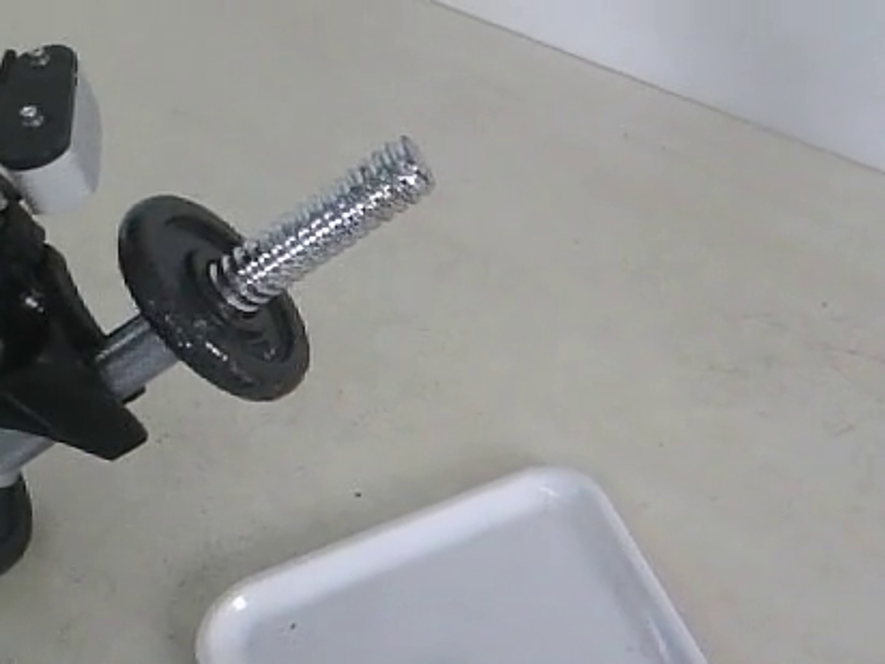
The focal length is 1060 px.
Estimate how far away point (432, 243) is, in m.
0.633
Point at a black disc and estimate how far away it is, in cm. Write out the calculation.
Position in the image: (254, 355)
Opposite edges: (136, 205), (284, 394)
Apparent size = √((284 - 136)² + (394 - 205)²) = 240 px
True size ≈ 8.0 cm
Depth = focal length · true size / apparent size = 1060 · 8.0 / 240 = 35.3 cm
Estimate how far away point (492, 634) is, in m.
0.473
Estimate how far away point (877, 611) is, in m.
0.469
